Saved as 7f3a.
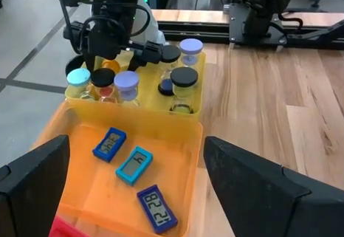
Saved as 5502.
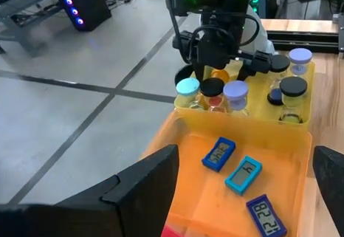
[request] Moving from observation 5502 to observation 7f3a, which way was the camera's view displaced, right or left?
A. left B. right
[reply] B
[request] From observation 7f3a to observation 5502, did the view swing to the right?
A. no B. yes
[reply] A
